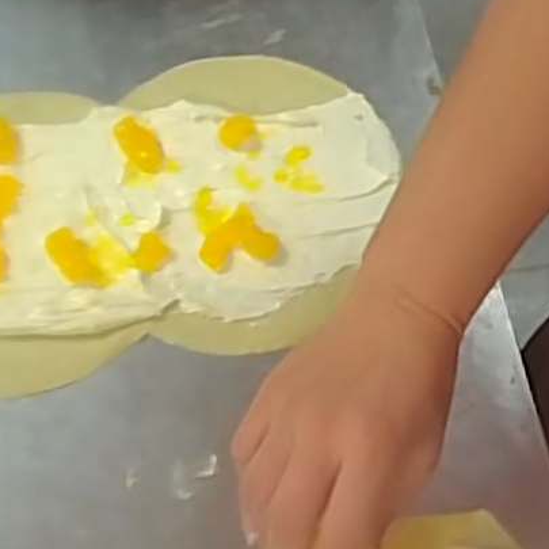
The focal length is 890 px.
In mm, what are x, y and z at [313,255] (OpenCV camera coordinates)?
(20, -10, 477)

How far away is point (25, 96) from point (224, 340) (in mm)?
187

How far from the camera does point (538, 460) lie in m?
0.451

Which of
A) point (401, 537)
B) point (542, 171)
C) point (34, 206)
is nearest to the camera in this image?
point (542, 171)

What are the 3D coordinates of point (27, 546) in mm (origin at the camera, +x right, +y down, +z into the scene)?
(-115, 127, 408)

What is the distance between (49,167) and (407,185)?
202 mm

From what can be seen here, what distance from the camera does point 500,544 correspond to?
0.425m

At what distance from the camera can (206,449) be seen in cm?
43.4

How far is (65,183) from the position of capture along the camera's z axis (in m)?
0.475

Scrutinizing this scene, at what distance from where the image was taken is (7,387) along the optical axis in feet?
1.426

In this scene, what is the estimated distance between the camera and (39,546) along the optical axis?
0.408 metres

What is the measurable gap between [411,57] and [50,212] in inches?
9.10

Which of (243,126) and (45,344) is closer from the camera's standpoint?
(45,344)

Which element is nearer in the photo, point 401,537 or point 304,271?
point 401,537

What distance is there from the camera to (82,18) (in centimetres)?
53.0

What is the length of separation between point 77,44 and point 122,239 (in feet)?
0.448

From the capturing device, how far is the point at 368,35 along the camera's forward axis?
0.542 meters

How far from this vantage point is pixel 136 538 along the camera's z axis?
415 millimetres

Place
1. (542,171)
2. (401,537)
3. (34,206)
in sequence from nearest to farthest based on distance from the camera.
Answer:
(542,171) < (401,537) < (34,206)

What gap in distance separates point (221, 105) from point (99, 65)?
7.6 centimetres

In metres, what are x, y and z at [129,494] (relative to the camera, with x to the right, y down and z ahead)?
(-0.069, 0.105, 0.421)

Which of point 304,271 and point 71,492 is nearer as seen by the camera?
point 71,492

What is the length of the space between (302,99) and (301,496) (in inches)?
9.77
